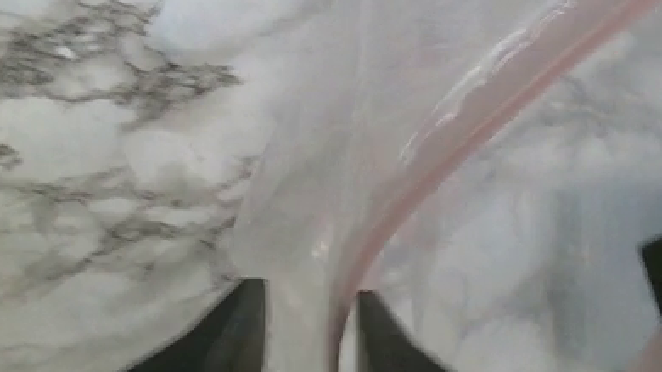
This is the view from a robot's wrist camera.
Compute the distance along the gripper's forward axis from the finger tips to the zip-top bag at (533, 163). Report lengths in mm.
About 263 millimeters along the axis.

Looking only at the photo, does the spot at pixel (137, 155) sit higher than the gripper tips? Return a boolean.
True.

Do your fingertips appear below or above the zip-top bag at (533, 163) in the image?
In the image, the fingertips are below the zip-top bag at (533, 163).

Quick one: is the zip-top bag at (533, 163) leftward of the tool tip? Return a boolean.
False

